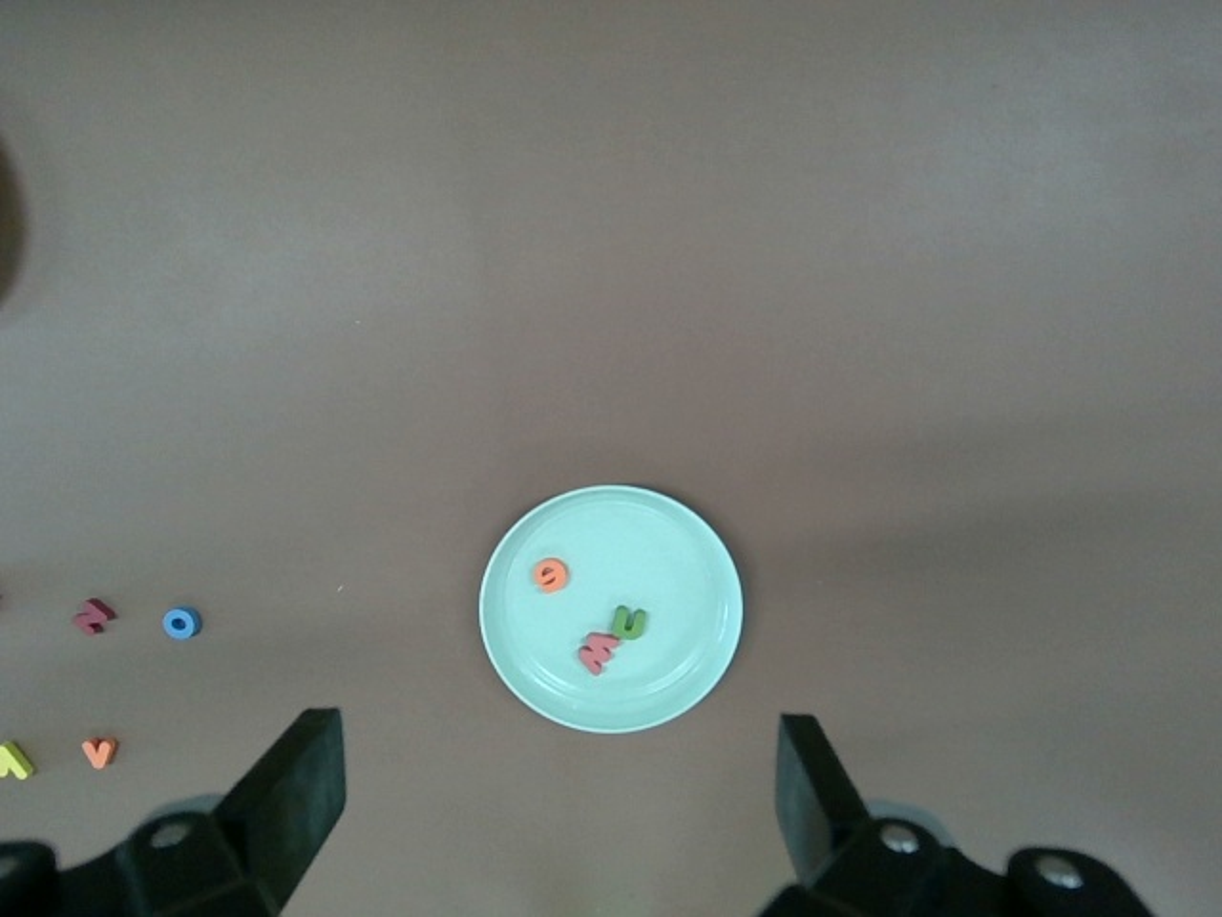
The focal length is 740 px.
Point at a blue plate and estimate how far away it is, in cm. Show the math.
Location: (634, 549)
Endpoints: (480, 609), (741, 609)
Size in the image = 741 - 480 = 261 px
Physical size ~ 19.8 cm
Distance = focal length * physical size / size in the image = 740 * 19.8 / 261 = 56.1 cm
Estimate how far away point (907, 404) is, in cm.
55.0
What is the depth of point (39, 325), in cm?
54.7
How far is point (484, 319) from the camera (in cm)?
54.3
